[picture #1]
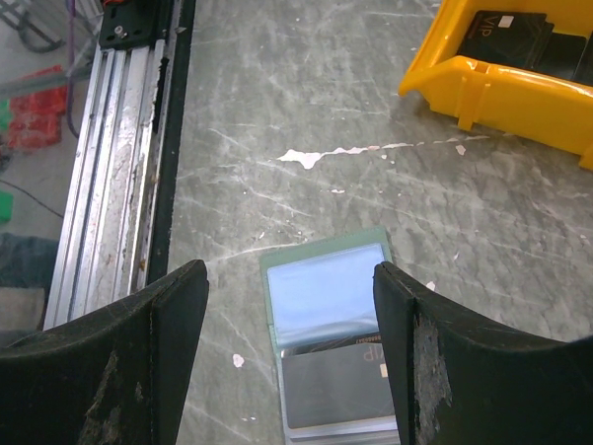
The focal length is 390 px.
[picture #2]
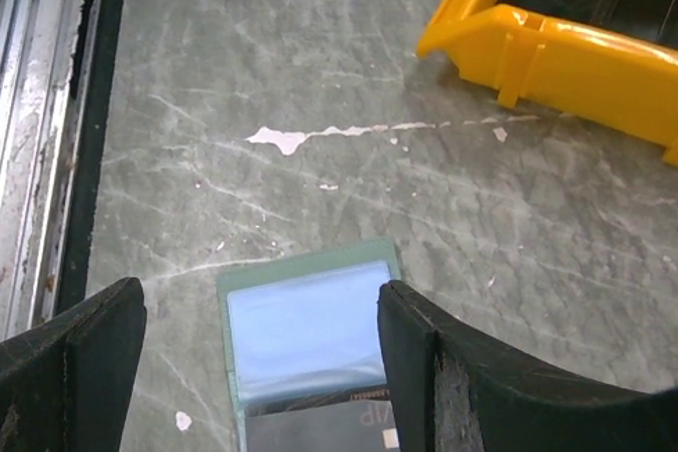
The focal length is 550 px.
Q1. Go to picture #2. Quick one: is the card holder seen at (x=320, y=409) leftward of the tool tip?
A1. no

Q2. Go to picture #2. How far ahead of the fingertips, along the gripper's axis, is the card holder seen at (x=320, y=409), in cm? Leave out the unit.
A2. 2.1

